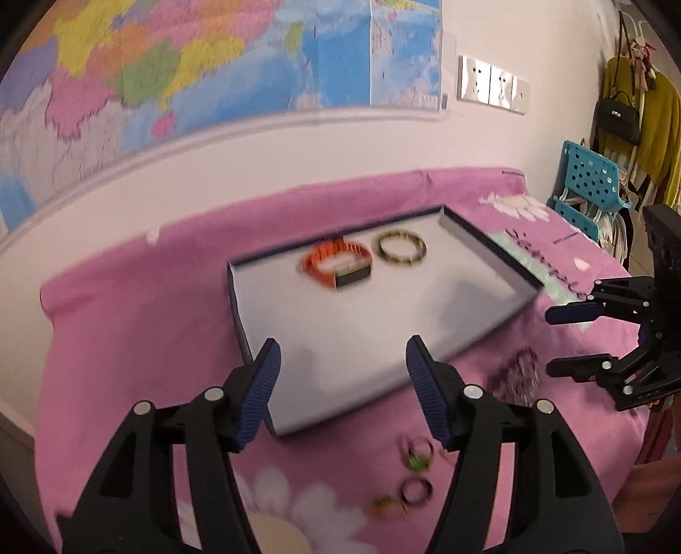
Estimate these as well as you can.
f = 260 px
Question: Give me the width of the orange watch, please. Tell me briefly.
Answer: 7.3 cm or so.

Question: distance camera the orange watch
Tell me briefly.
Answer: Roughly 26.3 cm.

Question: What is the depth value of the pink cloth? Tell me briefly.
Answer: About 23.9 cm from the camera.

